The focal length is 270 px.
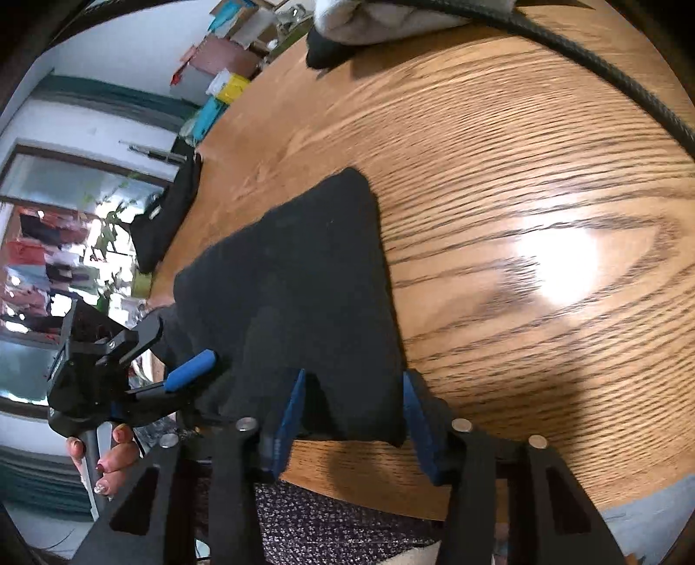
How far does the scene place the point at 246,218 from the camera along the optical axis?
0.888ft

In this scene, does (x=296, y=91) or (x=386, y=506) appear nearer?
(x=386, y=506)

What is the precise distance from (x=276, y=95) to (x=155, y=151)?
8.691ft

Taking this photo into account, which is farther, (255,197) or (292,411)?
(255,197)

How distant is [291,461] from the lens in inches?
7.05

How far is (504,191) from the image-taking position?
11.0 cm

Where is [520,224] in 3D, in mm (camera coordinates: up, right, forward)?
(38, 81, 104)

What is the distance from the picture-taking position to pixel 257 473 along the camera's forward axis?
0.206 feet

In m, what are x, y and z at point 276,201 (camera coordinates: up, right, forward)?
(0.098, -0.068, 0.235)

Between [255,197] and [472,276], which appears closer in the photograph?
[472,276]

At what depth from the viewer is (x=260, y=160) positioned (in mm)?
279

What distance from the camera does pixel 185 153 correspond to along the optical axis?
205.2cm

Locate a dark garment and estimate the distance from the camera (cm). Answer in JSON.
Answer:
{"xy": [300, 278], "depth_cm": 16.0}

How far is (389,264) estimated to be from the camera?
14.8 centimetres

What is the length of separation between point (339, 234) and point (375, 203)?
1.20 inches

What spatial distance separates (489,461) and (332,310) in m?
0.111

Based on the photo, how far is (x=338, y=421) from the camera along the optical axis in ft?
0.444

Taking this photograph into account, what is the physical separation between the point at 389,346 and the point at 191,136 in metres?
2.842
